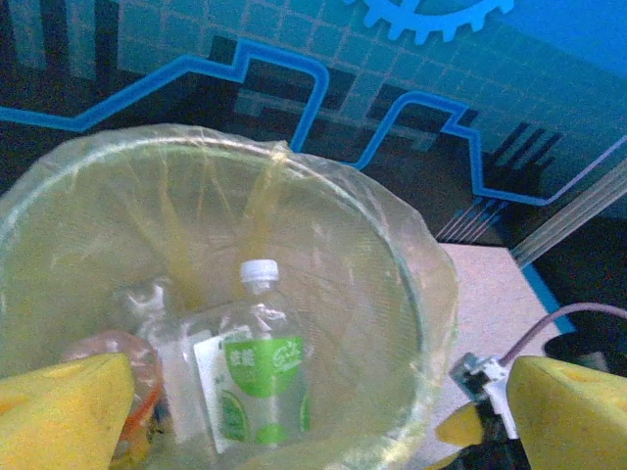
Checking: how far is the spot at (620, 250) from my camera right now, in cm? 75.3
Give me the depth of the spot at (223, 237). Answer in cm. 37.2
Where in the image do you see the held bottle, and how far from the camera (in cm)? held bottle not found
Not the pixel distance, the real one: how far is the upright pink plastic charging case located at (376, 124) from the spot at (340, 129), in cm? upright pink plastic charging case not visible
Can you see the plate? nope
Is there a green-labelled bottle in this image? yep
